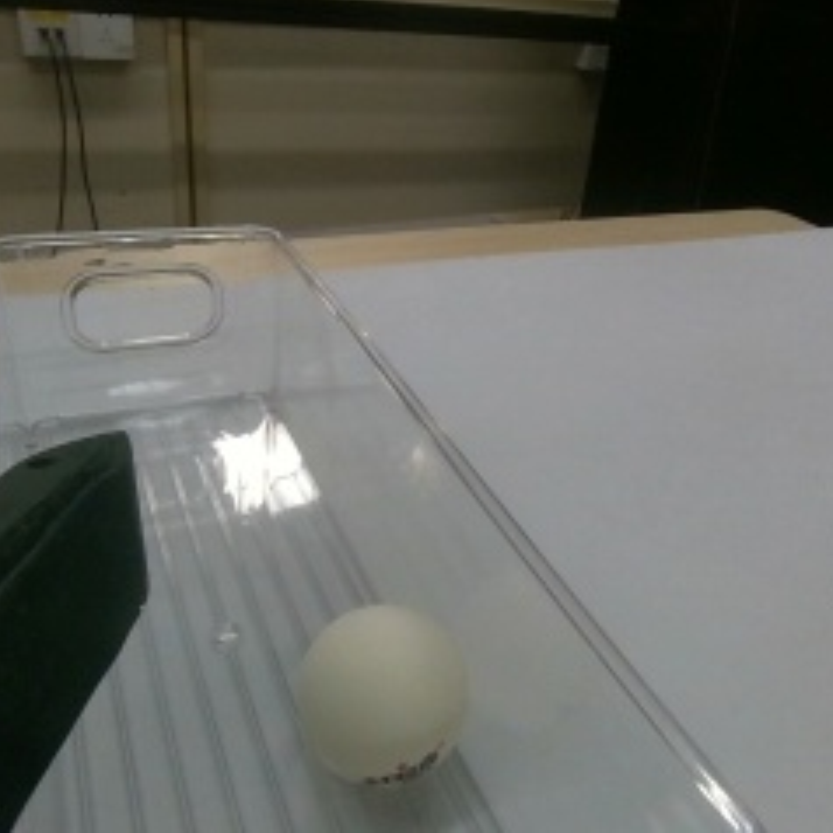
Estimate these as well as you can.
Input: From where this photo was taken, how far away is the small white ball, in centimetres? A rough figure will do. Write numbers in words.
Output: Seventeen centimetres.
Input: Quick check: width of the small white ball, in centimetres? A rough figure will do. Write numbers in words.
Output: Four centimetres.
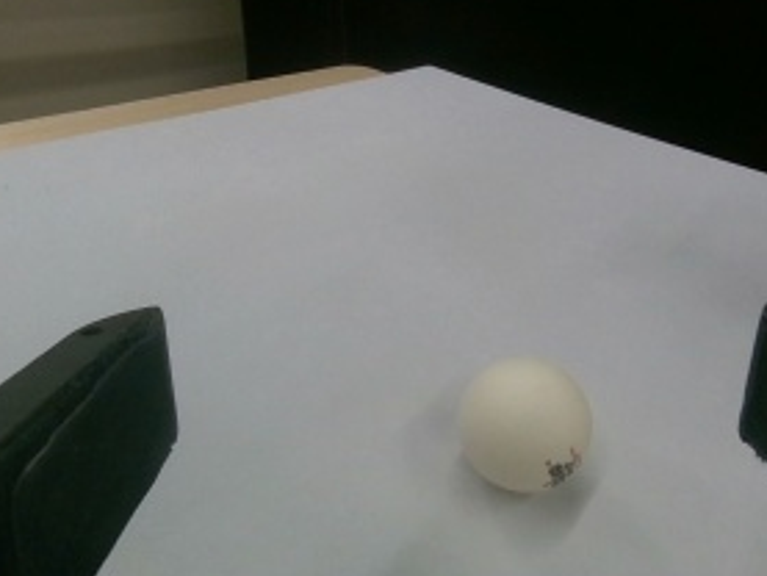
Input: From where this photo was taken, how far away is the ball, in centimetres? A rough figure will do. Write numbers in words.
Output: Seventeen centimetres.
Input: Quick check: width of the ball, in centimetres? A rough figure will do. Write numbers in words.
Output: Four centimetres.
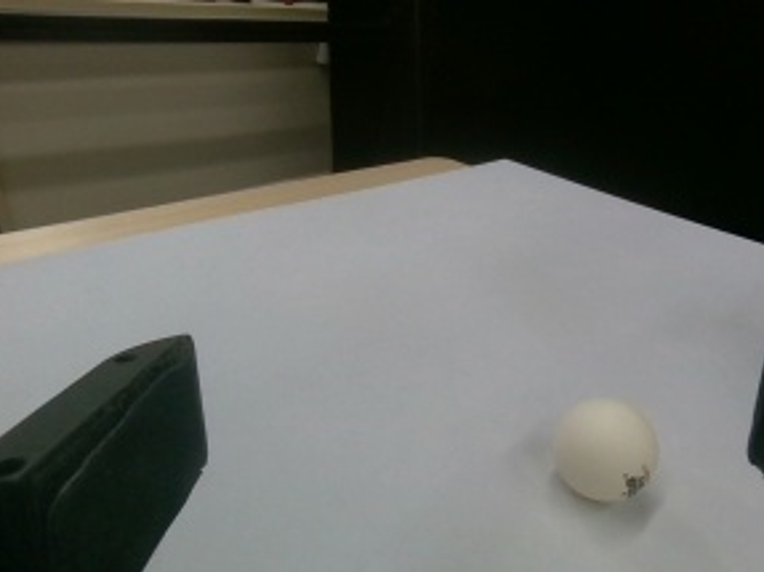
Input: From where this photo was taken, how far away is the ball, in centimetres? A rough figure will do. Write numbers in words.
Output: Twenty-one centimetres.
